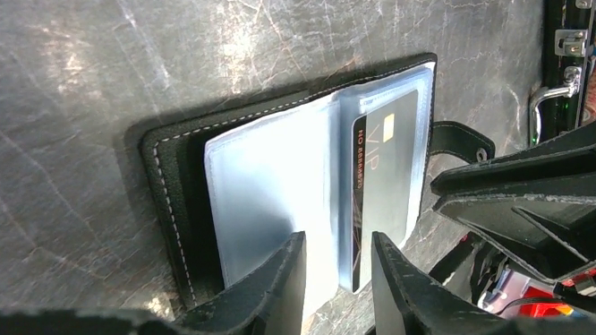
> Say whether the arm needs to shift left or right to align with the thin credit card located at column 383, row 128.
Looks like right.
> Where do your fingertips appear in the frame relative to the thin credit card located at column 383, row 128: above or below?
The fingertips appear below the thin credit card located at column 383, row 128 in the frame.
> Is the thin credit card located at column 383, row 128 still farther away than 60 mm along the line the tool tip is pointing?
No.
